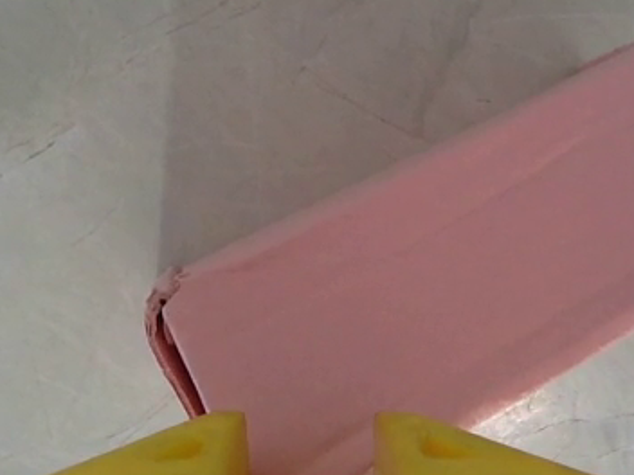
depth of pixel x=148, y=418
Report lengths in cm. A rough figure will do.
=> Depth: 21 cm.
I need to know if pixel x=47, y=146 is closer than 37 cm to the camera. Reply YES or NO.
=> YES
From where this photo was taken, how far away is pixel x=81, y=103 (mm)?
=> That's 199 mm.
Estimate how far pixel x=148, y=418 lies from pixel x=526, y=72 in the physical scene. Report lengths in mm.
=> Around 160 mm.
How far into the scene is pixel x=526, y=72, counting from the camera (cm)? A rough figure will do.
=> Somewhere near 23 cm.
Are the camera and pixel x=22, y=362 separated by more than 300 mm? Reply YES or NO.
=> NO
